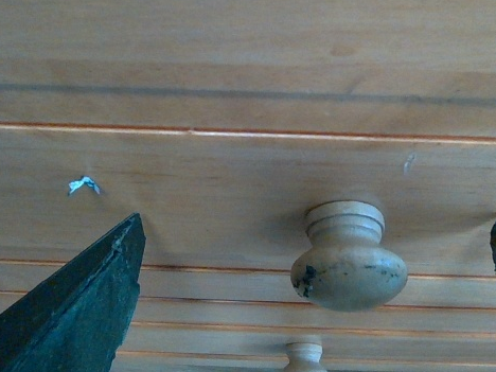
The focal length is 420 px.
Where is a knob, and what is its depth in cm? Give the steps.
Pixel: (346, 272)
Endpoints: (339, 310), (368, 203)
Apparent size = √((368 - 339)² + (310 - 203)²) = 111 px
True size ≈ 2.4 cm
Depth = focal length · true size / apparent size = 420 · 2.4 / 111 = 9.1 cm
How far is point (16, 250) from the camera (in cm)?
12.1
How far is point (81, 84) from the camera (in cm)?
6.9
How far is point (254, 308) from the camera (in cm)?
16.2
